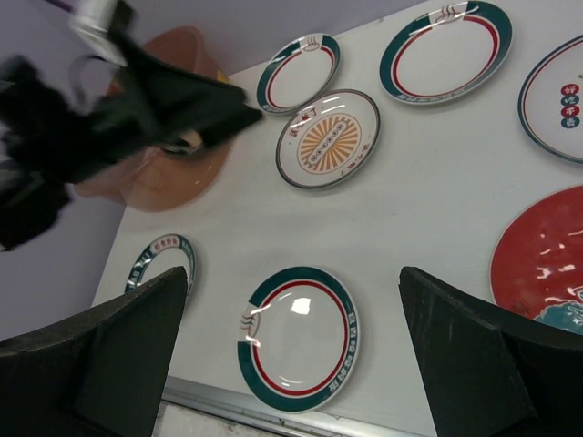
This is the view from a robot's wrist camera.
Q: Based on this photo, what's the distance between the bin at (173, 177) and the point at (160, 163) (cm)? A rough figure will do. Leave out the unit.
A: 5
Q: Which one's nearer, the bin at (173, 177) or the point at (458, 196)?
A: point at (458, 196)
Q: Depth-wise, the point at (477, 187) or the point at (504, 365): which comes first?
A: point at (504, 365)
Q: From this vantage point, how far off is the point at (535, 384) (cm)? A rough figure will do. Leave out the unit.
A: 7
